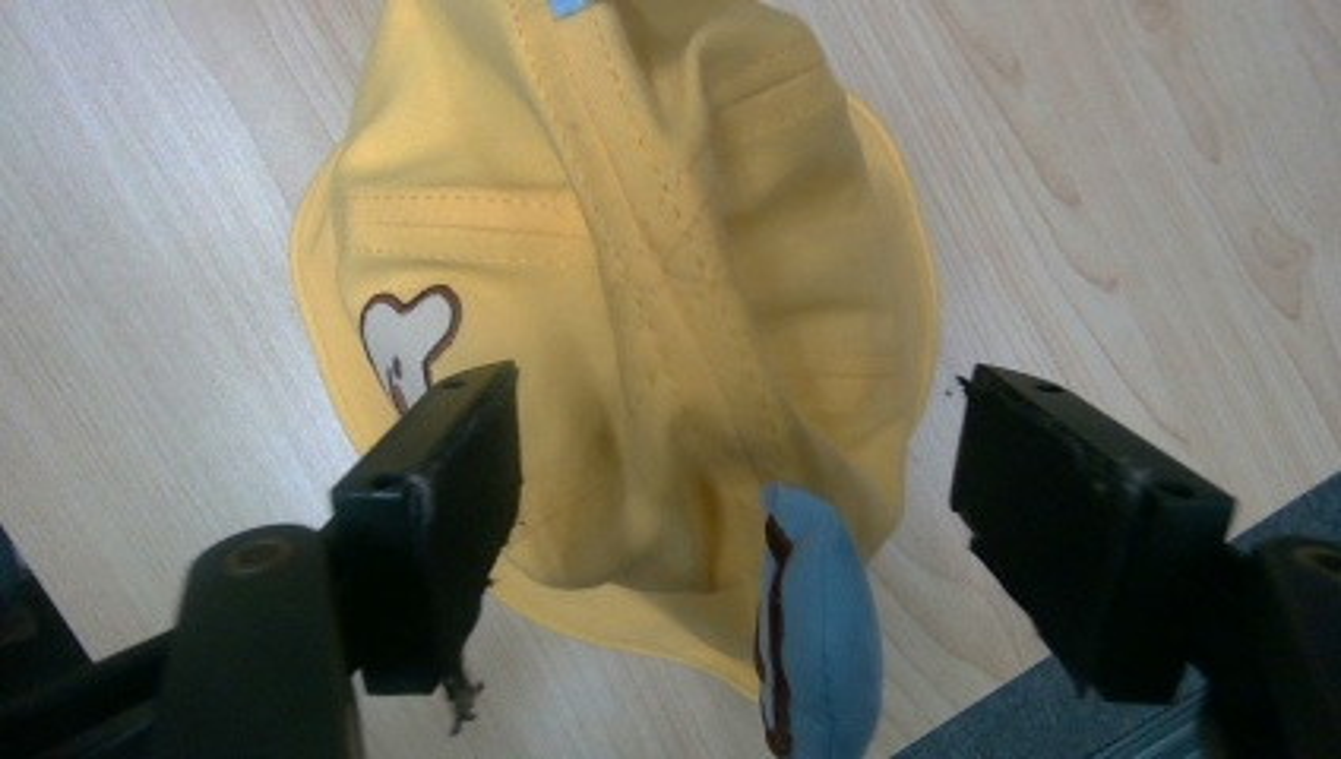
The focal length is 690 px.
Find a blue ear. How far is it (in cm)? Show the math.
Location: (814, 643)
Opposite edges: (760, 623), (877, 623)
Size in pixels = 877 - 760 = 117 px
Real size: about 1.5 cm
Distance = focal length * real size / size in pixels = 690 * 1.5 / 117 = 8.8 cm
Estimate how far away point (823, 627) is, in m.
0.090
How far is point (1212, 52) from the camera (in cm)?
24.8
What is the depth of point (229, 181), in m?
0.206
